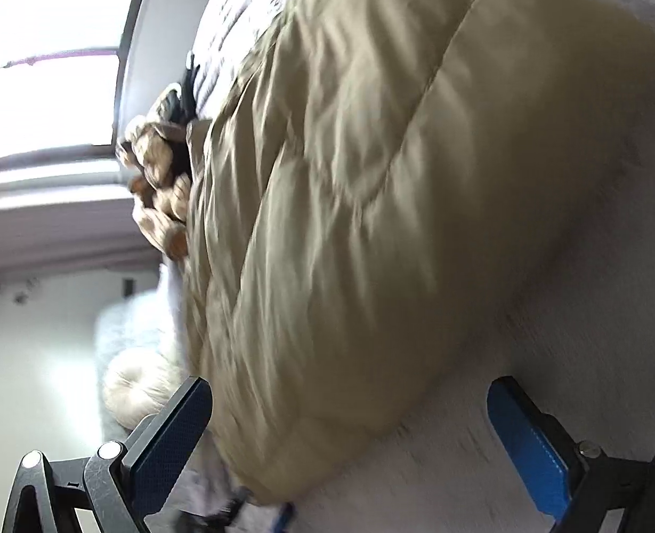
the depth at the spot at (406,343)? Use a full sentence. The spot at (406,343) appears at a camera distance of 10.0 cm.
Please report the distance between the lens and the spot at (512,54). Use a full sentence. Relative to the camera, the spot at (512,54) sits at a depth of 5.3 cm.
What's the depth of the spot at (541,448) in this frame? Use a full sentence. From where the picture was taken, the spot at (541,448) is about 6.1 cm away.
